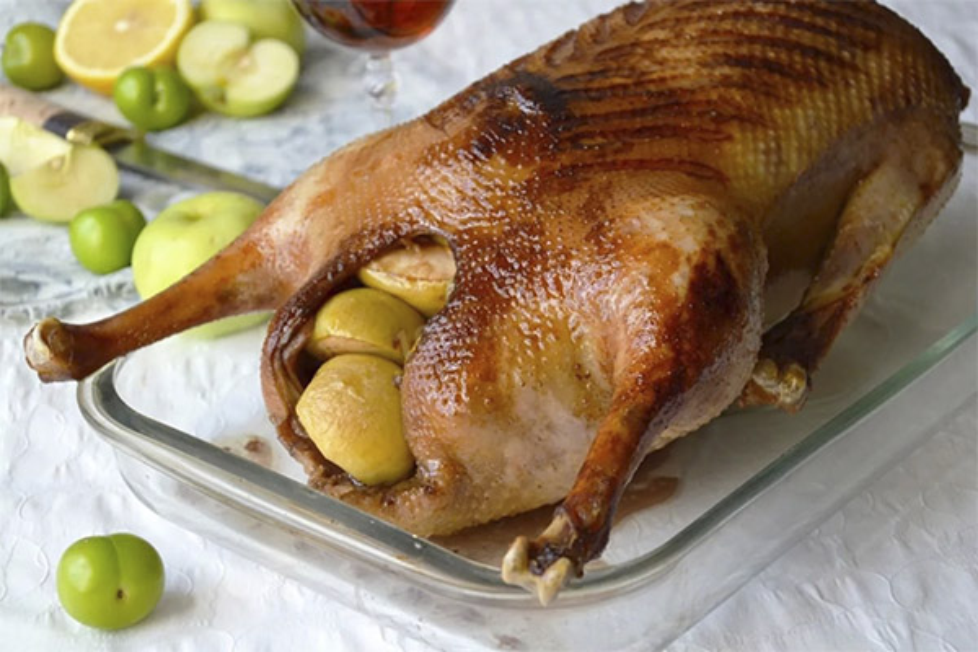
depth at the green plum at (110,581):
93.1cm.
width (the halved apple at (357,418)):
5.3cm.
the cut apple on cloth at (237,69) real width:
6.9cm.
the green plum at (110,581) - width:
4.2cm.
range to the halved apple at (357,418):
91.6cm.
